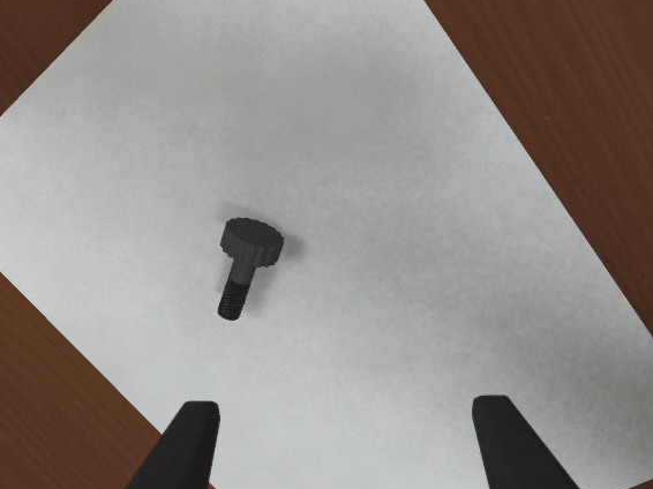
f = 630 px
**Question:** What's the camera depth reading for the bolt near <248, 255>?
**Answer:** Looks like 24.0 cm.

**Question:** Is the separation between the spot at pixel <96, 338> and the camera under 10 cm?
**Answer:** No.

**Question:** Please give distance of the spot at pixel <90, 311> from the bolt near <248, 255>.
**Answer:** Estimated: 9.7 cm.

